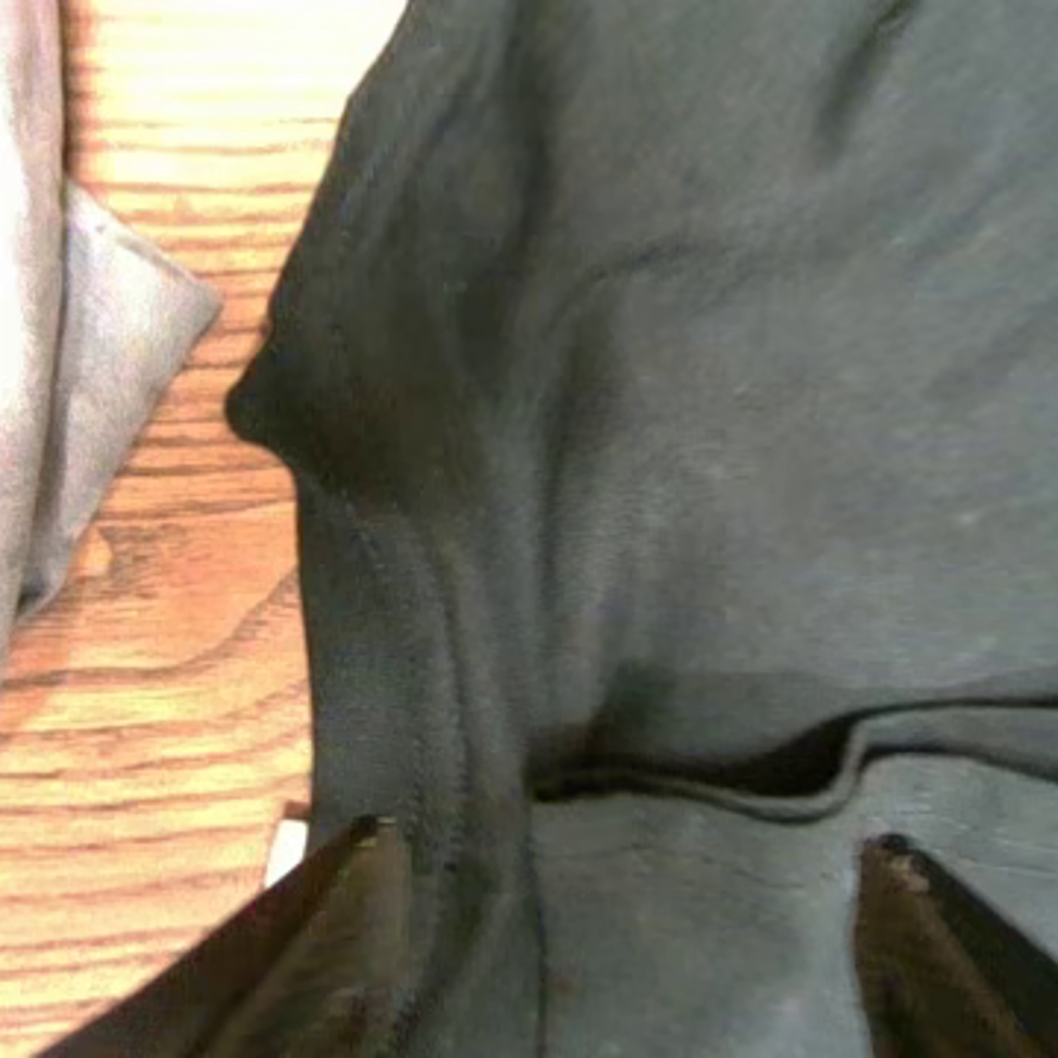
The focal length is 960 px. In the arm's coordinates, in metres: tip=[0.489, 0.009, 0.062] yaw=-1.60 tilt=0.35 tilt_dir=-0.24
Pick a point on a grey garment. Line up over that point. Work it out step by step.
Grey garment: at (936, 357)
Spot straight below the gripper: (598, 686)
Gap right in the picture ≈ 0.055 m
Gap up in the picture ≈ 0.056 m
Picture right, in the arm's axes = (cos(yaw), sin(yaw)) = (cos(-1.60), sin(-1.60)) = (-0.029, -1.000)
Picture up, in the arm's axes = (-sin(yaw), cos(yaw)) = (1.000, -0.029)
Move = gap right · picture right + gap up · picture up = 0.055 · (-0.029, -1.000) + 0.056 · (1.000, -0.029) = (0.054, -0.057) m
New position = tip + move = (0.489, 0.009) + (0.054, -0.057) = (0.543, -0.048) m
Distance to move = √(0.054² + (-0.057)²) = 0.079 m
Lined up already (within 0.02 m)? 0.079 ≥ 0.02, so no
